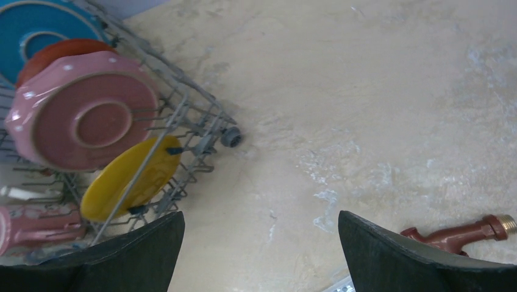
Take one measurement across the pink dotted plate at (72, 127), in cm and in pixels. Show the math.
True size ≈ 18.0 cm
Opposite edges: (19, 153), (142, 72)
Size in the image = sqrt((142 - 19)^2 + (153 - 72)^2) = 147 px
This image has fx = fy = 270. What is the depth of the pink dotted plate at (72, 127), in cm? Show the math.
Distance = focal length * true size / size in the image = 270 * 18.0 / 147 = 33.1 cm
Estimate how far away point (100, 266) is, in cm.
7.0
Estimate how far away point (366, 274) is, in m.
0.11
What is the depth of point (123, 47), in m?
0.59
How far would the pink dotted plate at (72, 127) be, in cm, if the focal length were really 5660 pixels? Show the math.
Distance = focal length * true size / size in the image = 5660 * 18.0 / 147 = 693.1 cm
